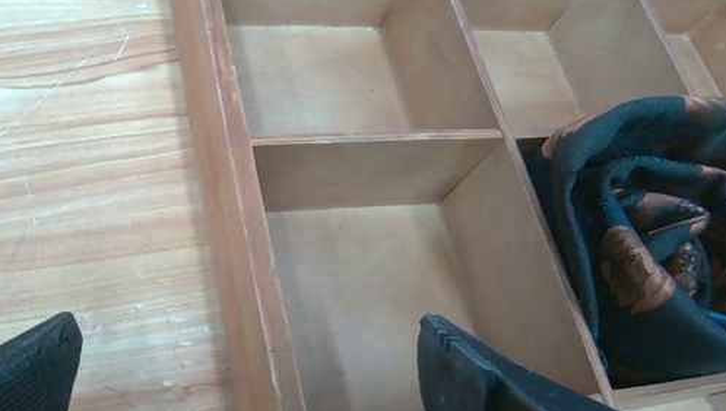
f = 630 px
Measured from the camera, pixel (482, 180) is 8.4 inches away.
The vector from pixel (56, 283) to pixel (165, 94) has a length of 3.2 inches.
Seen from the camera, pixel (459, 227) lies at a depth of 8.9 inches.
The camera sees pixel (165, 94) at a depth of 8.9 inches.
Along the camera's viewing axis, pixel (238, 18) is 9.6 inches out.
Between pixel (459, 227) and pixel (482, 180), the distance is 0.8 inches.
